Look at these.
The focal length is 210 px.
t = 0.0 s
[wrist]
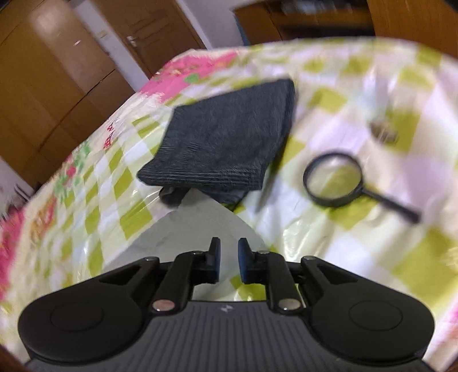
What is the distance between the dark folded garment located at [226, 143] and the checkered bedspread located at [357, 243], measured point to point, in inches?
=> About 8.0 in
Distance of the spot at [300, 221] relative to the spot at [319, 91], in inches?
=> About 8.6 in
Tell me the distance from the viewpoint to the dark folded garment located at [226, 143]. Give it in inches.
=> About 11.2 in
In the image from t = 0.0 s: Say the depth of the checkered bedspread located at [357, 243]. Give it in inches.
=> About 5.9 in
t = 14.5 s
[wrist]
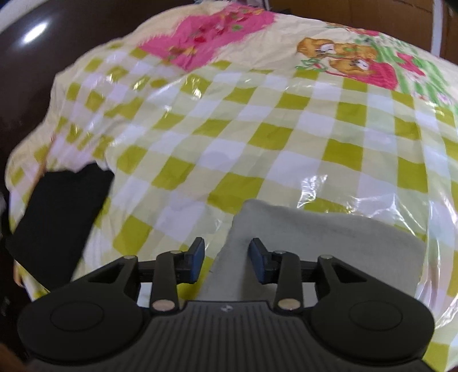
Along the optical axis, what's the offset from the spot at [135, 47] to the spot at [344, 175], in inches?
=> About -12.5 in
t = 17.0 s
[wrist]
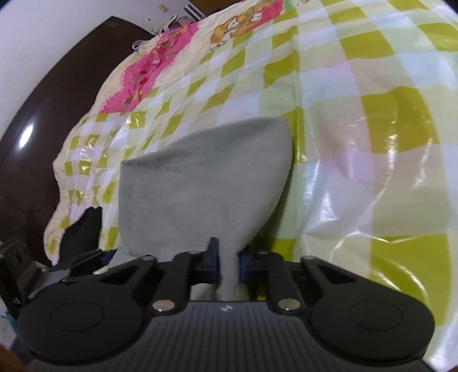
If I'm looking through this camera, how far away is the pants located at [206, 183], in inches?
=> About 6.7 in
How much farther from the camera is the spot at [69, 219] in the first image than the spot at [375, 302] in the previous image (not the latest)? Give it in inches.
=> 16.8 in
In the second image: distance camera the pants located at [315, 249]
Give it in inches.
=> About 5.7 in
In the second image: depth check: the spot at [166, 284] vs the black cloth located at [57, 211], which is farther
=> The black cloth located at [57, 211]
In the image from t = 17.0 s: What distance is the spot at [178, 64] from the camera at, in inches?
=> About 26.7 in
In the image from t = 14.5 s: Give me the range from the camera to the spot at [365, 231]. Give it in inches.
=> About 5.9 in
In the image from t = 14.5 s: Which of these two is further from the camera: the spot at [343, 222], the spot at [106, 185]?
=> The spot at [106, 185]
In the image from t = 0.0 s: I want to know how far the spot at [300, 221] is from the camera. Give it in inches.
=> About 7.8 in
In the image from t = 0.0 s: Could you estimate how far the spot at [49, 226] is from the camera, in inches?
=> About 21.9 in
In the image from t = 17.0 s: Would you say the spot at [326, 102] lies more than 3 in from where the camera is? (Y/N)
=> Y
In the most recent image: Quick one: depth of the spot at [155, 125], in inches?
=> About 18.5 in
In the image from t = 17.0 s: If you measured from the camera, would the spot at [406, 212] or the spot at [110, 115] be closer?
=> The spot at [406, 212]
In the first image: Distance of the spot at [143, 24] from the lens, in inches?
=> About 79.6 in
